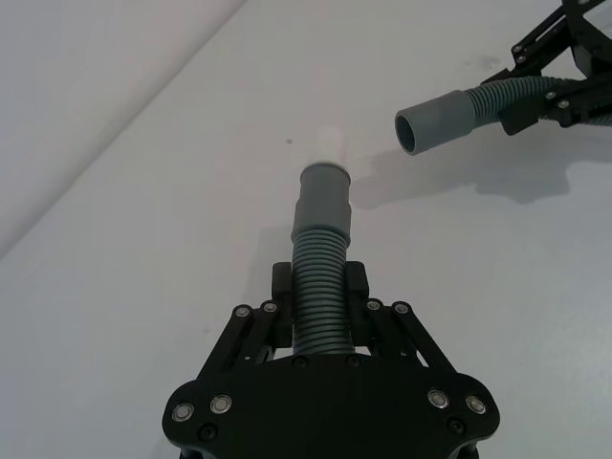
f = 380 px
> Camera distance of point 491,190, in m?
Around 0.225 m
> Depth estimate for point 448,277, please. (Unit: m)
Around 0.190 m
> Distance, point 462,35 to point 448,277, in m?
Around 0.257 m
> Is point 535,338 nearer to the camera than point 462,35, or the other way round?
Point 535,338
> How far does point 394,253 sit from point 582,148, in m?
Around 0.161 m
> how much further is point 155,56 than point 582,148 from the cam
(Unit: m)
Around 0.076 m
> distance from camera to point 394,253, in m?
Around 0.198 m
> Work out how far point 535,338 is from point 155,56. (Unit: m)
Around 0.345 m
